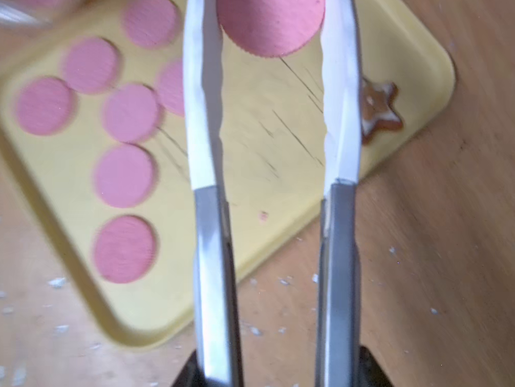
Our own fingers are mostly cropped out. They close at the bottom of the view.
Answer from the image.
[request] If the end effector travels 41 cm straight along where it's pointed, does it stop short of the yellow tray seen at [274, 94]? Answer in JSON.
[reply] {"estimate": false}
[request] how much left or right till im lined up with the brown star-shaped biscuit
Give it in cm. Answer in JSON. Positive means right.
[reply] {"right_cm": 7.8}
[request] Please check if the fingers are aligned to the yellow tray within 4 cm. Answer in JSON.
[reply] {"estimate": true}
